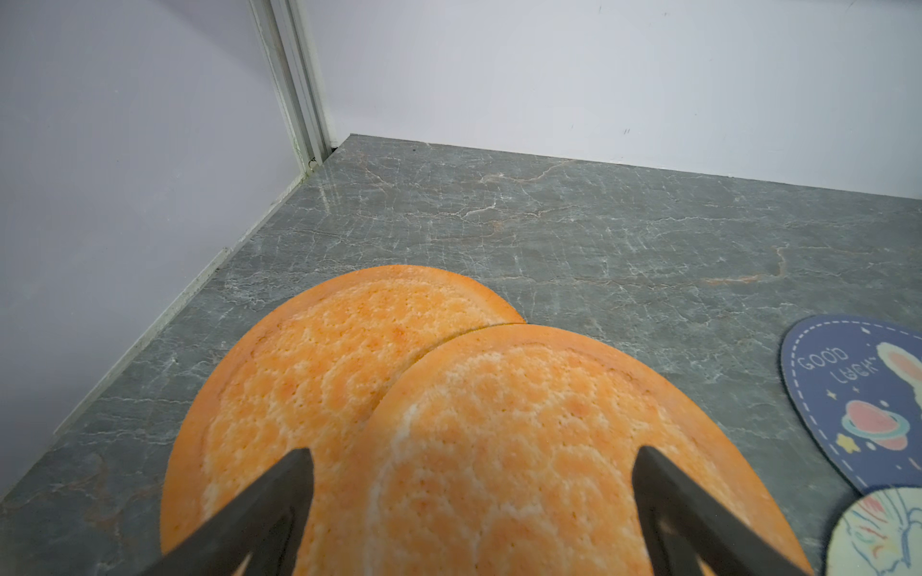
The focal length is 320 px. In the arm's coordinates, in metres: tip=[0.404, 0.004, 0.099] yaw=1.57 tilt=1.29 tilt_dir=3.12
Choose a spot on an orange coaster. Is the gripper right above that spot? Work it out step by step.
Orange coaster: at (488, 473)
Where the gripper would land: (456, 535)
Gap right in the picture ≈ 0.016 m
Gap up in the picture ≈ 0.025 m
Picture right, in the arm's axes = (cos(yaw), sin(yaw)) = (cos(1.57), sin(1.57)) = (0.001, 1.000)
Picture up, in the arm's axes = (-sin(yaw), cos(yaw)) = (-1.000, 0.001)
Move = gap right * picture right + gap up * picture up = 0.016 * (0.001, 1.000) + 0.025 * (-1.000, 0.001) = (-0.025, 0.016) m
Goal = tip + move = (0.404, 0.004) + (-0.025, 0.016) = (0.379, 0.020) m
Length of the move = sqrt((-0.025)^2 + 0.016^2) = 0.030 m
Lined up (within 0.02 m)? 0.030 >= 0.02, so no
